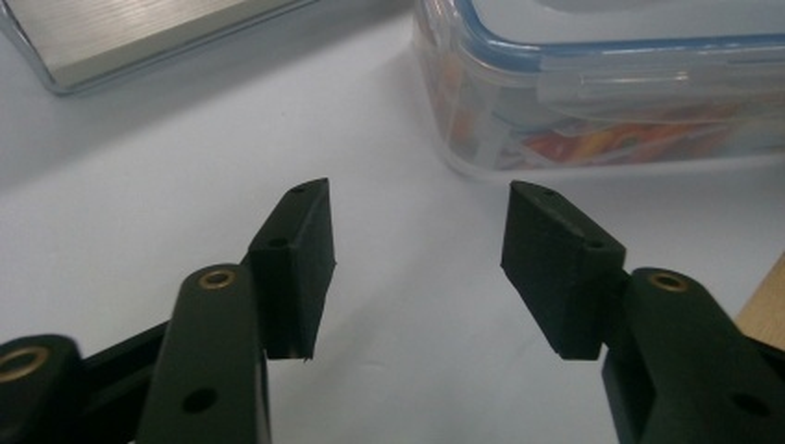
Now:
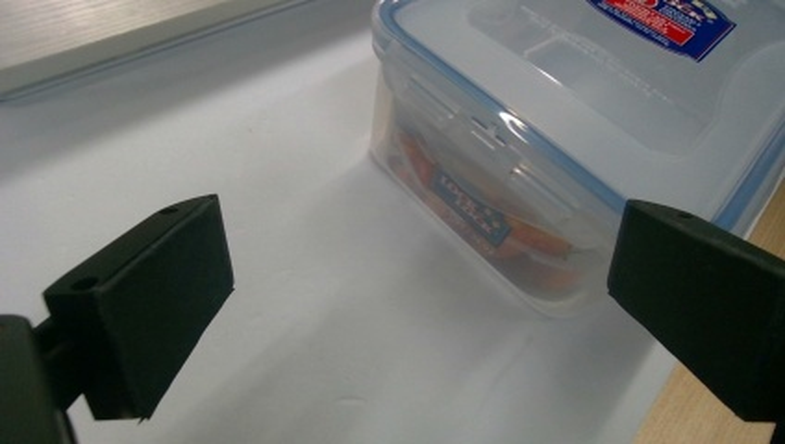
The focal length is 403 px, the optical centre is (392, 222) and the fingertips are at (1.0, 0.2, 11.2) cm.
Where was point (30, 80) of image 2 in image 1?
[92, 74]
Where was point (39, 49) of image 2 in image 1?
[100, 45]
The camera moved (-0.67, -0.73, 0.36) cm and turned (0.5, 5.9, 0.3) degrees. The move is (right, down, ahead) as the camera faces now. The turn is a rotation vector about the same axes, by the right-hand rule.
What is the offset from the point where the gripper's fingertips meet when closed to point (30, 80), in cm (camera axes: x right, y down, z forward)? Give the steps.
Same point in image 1: (92, 74)
Lens distortion: small, but the shift is too small to rely on once the turn is undone
Depth ≈ 16.9 cm
Right of the camera = (x - centre x) × depth / focal length = (30 - 392) × 16.9 / 403 = -15.2 cm
Down from the camera = (y - centre y) × depth / focal length = (80 - 222) × 16.9 / 403 = -6.0 cm
From the fingertips = (right, down, depth) - fingertips = (-15.2, -6.0, 16.9) - (1.0, 0.2, 11.2) = (-16.2, -6.2, 5.7) cm
Between the fingers? no
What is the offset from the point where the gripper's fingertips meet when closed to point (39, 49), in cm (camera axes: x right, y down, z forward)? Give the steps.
Same point in image 1: (100, 45)
Lens distortion: small
With the camera's turn undone = (100, 45) rotated by (-0.5, -5.9, -0.3) degrees = (32, 36)
Shift in y = 36 - 49 = -13 px
Pixels from centre = 36 - 222 = -186 px
Depth = (focal length × move down - pixels from centre × move ahead) / shift = (403 × (-0.73) - (-186) × 0.36) / (-13) = (-294.19 - (-66.96)) / (-13) = -227.23 / (-13) = 17.5 cm
Right of the camera ≈ -15.5 cm
Down from the camera ≈ -7.6 cm
From the fingertips = (right, down, depth) - fingertips = (-15.5, -7.6, 17.5) - (1.0, 0.2, 11.2) = (-16.5, -7.8, 6.3) cm
Between the fingers? no
